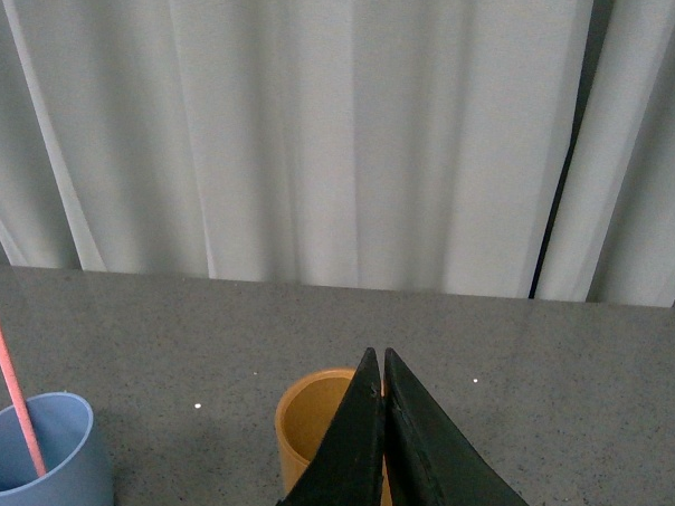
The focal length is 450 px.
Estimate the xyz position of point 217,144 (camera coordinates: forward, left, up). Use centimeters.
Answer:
(53.3, 14.4, 13.0)

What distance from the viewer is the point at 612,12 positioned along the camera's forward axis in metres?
0.444

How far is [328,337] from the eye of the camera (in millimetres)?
527

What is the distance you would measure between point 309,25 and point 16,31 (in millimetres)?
325

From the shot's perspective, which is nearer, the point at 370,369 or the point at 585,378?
the point at 370,369

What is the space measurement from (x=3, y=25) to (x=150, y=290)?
14.48 inches

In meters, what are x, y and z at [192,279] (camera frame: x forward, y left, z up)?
(0.642, 0.210, -0.039)

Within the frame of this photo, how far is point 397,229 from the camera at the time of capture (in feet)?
1.894

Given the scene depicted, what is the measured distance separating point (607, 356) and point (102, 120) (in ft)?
2.154

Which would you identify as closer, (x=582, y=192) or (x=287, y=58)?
(x=287, y=58)

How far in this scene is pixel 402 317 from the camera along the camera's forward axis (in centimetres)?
56.2

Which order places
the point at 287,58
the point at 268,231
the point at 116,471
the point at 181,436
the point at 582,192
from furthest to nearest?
1. the point at 268,231
2. the point at 582,192
3. the point at 287,58
4. the point at 181,436
5. the point at 116,471

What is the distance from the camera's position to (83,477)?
27.9 centimetres

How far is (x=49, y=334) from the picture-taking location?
1.762 feet

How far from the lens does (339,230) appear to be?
57.8 centimetres

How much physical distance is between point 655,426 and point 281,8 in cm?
54.8

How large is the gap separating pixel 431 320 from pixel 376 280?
0.321ft

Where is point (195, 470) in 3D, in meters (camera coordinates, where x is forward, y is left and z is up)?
(0.372, 0.122, -0.186)

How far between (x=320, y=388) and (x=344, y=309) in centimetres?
28.4

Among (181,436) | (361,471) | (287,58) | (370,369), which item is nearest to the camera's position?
(361,471)

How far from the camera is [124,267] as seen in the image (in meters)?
0.662

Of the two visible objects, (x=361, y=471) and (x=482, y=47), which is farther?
(x=482, y=47)

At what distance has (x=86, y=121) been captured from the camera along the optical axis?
538 millimetres
